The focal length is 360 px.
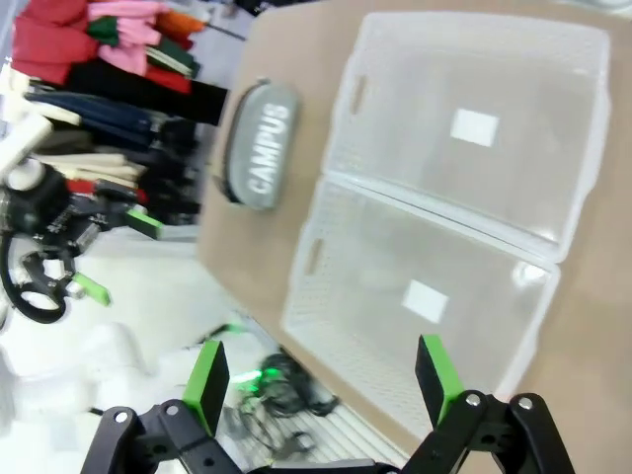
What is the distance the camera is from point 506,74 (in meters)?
0.327

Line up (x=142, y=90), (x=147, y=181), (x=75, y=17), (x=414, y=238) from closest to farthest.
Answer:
1. (x=414, y=238)
2. (x=75, y=17)
3. (x=142, y=90)
4. (x=147, y=181)

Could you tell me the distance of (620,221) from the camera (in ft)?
0.827

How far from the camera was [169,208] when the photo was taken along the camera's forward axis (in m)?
2.277

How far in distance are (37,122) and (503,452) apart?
1.311 feet

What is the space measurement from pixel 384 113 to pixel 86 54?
4.384 feet

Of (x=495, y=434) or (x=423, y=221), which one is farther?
(x=423, y=221)

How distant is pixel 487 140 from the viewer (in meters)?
0.348

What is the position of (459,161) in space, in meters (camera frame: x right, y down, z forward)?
(0.155, -0.092, 0.371)

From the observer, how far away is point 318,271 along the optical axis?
0.463m

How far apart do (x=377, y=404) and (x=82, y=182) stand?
1588mm

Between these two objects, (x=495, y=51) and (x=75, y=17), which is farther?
(x=75, y=17)

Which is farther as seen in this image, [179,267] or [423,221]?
[179,267]

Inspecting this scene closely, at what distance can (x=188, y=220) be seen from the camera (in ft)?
8.005

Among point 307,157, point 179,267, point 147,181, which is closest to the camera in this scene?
point 307,157

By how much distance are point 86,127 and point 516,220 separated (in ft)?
5.323

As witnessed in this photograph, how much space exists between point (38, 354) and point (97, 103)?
1.200m

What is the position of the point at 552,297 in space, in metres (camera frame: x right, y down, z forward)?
(0.230, 0.053, 0.301)

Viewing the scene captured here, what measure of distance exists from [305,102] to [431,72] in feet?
0.748

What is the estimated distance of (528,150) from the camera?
0.315 m

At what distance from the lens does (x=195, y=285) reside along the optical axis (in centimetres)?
185.5

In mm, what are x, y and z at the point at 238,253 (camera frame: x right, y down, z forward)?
(-158, 18, 681)

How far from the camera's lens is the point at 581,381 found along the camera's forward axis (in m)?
0.270
